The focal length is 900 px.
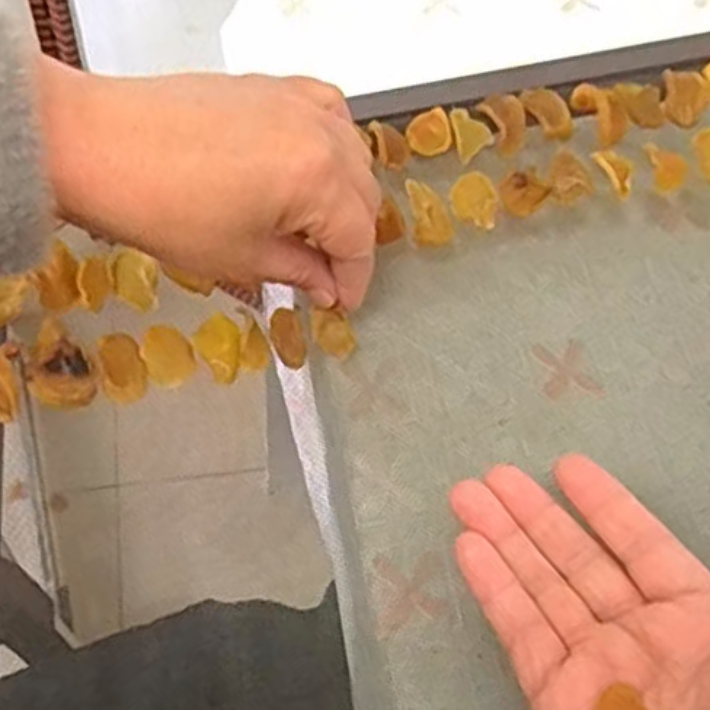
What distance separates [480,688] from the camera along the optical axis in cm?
30.6

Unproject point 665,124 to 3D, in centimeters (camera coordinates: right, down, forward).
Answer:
(14.2, -10.5, 41.4)

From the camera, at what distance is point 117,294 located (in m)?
0.39

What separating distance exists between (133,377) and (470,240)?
166mm

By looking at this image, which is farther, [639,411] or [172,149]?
[639,411]

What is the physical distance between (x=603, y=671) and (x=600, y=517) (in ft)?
0.17

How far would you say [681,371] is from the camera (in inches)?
15.26

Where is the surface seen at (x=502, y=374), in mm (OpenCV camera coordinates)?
(62, 8, 381)

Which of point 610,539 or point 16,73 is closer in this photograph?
point 16,73

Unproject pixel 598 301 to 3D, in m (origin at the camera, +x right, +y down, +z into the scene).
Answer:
(0.110, -0.024, 0.407)

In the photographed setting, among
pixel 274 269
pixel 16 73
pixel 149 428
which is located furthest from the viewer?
pixel 149 428

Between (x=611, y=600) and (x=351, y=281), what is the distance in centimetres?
15.2

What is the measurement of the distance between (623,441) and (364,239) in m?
0.14

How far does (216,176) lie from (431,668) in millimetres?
182

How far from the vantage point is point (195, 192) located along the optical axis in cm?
30.0

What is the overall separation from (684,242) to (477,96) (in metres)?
0.12

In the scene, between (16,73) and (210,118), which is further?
(210,118)

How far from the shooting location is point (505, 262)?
0.42 m

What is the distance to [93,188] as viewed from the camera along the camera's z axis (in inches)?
11.38

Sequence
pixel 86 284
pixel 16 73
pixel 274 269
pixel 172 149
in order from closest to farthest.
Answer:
pixel 16 73
pixel 172 149
pixel 274 269
pixel 86 284

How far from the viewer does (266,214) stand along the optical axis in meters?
0.31

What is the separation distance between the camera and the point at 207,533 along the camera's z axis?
115.5 cm

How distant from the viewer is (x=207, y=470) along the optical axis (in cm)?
116.7
